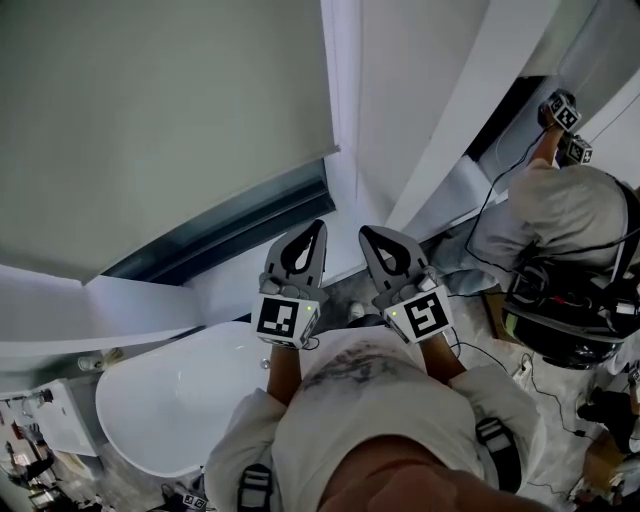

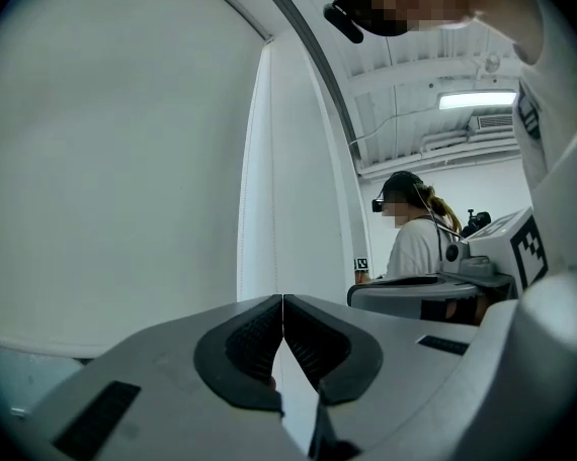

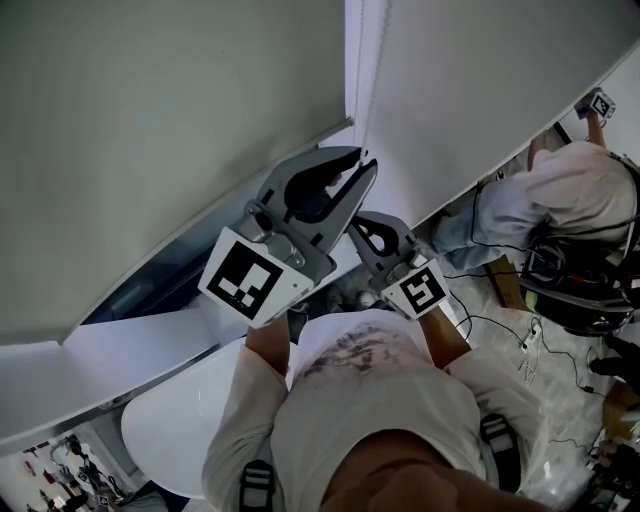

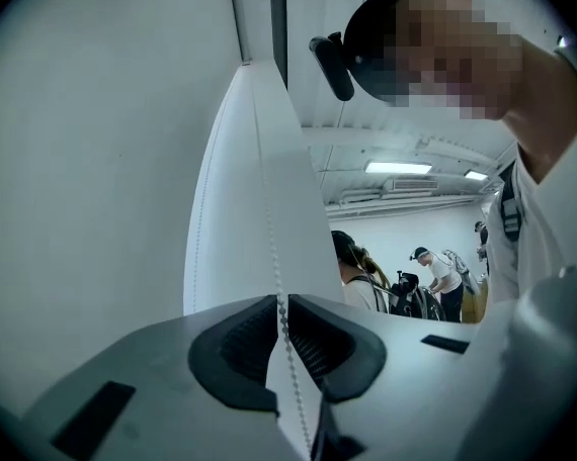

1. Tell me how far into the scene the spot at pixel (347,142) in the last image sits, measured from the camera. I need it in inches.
55.2 inches
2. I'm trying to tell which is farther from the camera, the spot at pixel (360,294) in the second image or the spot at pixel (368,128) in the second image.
the spot at pixel (368,128) in the second image
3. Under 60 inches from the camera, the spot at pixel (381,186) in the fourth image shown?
no
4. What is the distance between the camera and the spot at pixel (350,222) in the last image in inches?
105.1 inches
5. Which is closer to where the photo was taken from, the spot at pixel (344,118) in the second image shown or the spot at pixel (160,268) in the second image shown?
the spot at pixel (160,268) in the second image shown
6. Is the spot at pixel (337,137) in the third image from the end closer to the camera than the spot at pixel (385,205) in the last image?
yes
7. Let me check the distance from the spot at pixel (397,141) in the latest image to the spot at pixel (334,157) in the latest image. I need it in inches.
32.4 inches
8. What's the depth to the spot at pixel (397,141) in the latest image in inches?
58.4 inches
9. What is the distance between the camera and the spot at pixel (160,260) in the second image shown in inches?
6.2 inches
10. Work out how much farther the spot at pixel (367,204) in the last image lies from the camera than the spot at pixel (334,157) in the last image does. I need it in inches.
24.1 inches
